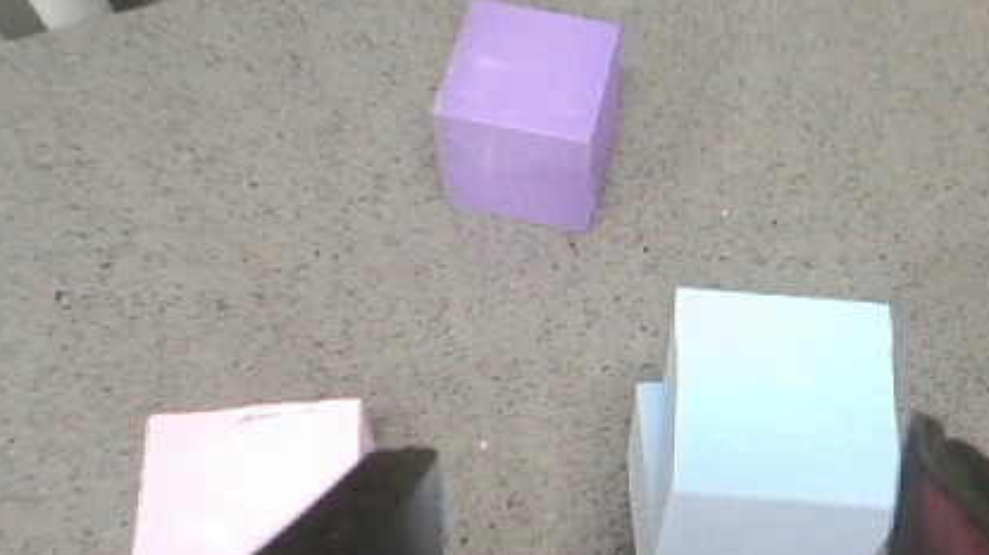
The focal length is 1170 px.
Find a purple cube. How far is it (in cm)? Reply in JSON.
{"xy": [527, 108], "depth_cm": 42.6}
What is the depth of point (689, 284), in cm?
46.1
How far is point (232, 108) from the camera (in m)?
0.49
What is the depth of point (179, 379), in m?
0.42
